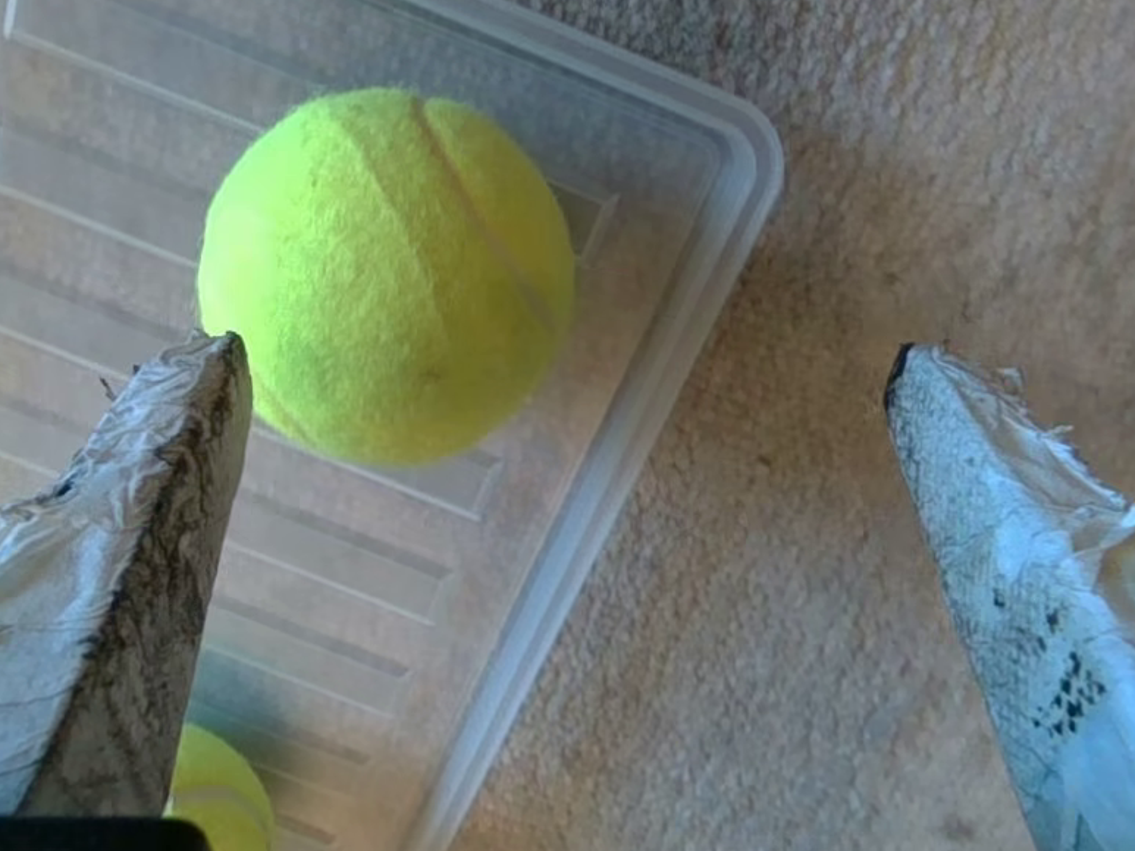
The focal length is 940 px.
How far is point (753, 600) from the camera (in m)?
0.23
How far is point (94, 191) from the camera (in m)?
0.21
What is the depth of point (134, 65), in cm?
19.8
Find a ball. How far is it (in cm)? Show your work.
Pixel: (385, 275)
Edges: (263, 134), (508, 419)
Apparent span = sqrt((508 - 263)^2 + (419 - 134)^2) = 376 px
True span: about 6.1 cm
Depth = focal length * true span / apparent span = 940 * 6.1 / 376 = 15.2 cm
